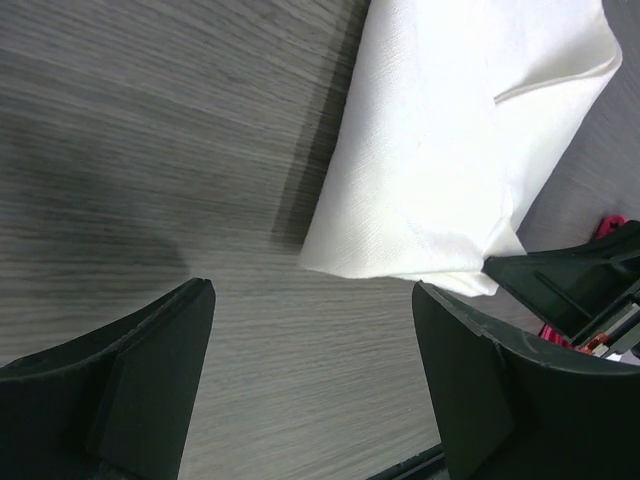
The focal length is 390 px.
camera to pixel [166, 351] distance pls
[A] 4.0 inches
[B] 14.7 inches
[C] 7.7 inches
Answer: A
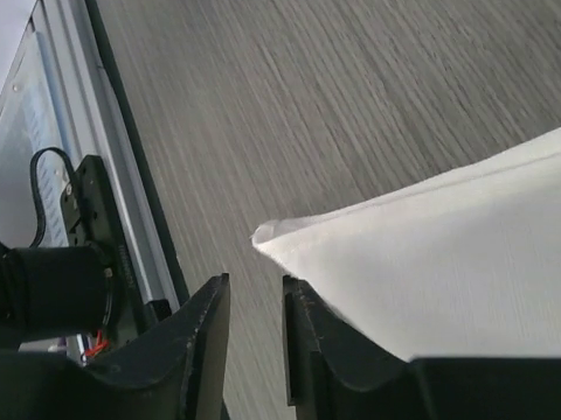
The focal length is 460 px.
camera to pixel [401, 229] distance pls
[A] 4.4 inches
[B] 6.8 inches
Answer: B
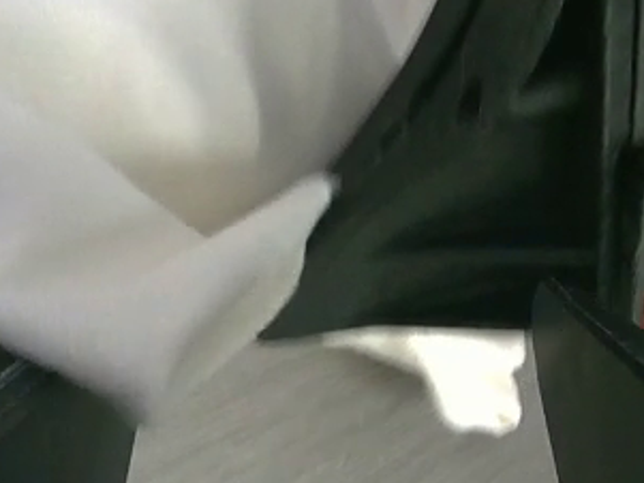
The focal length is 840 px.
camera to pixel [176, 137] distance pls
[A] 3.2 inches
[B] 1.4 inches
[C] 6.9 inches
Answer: C
